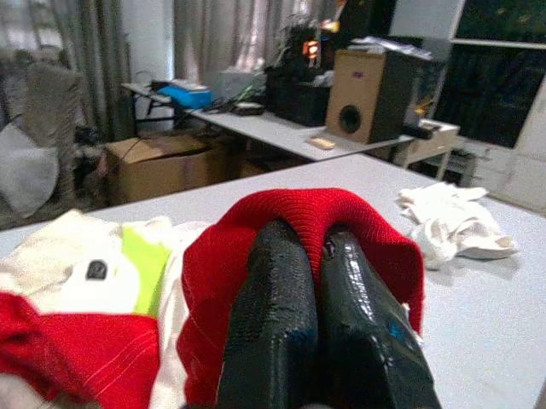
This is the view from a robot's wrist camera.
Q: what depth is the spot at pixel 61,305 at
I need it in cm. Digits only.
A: 37.0
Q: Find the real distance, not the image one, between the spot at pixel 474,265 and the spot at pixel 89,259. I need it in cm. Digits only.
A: 65.3
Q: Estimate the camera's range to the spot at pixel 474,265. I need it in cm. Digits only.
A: 65.1
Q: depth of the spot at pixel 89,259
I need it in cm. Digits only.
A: 44.1
